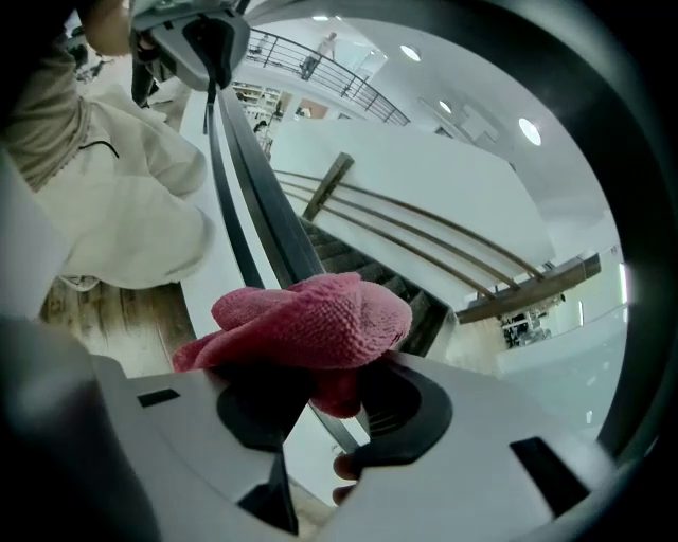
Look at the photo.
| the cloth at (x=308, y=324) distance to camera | 0.07 metres |
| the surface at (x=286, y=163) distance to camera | 2.75 metres |
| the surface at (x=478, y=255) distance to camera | 1.06 metres |
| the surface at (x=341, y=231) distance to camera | 2.13 metres |
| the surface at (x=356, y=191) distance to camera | 1.81 metres |
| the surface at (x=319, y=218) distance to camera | 2.44 metres |
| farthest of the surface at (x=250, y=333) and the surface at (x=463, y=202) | the surface at (x=463, y=202) |
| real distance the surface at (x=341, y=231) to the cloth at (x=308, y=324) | 2.14 metres |
